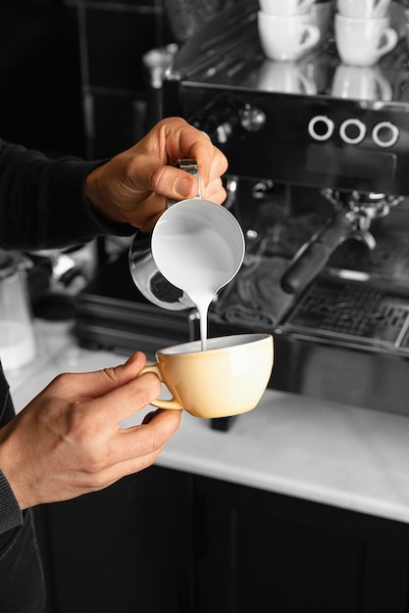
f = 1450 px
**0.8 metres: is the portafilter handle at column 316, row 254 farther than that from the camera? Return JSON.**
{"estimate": true}

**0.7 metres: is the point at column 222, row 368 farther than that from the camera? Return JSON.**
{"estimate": true}

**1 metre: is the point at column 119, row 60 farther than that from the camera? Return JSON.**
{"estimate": true}

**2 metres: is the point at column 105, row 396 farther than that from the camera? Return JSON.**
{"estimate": false}

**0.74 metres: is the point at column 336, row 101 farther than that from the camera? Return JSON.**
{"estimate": true}

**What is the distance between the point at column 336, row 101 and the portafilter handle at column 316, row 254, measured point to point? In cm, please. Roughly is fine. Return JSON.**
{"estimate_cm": 22}

